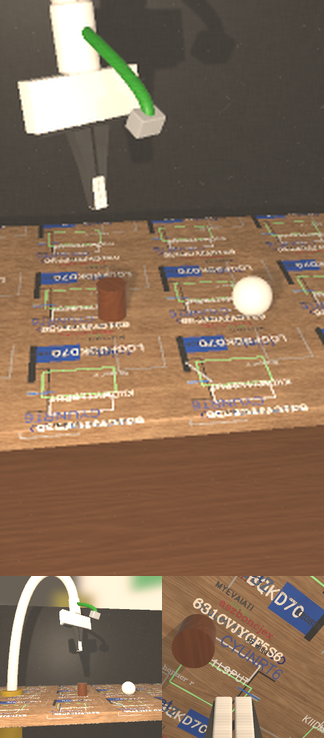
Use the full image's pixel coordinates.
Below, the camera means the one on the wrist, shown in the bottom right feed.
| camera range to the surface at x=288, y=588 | 300 millimeters |
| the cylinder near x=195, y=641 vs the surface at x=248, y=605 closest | the cylinder near x=195, y=641 |
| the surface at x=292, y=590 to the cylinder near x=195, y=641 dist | 120 millimeters |
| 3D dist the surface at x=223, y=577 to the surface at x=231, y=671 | 111 millimeters |
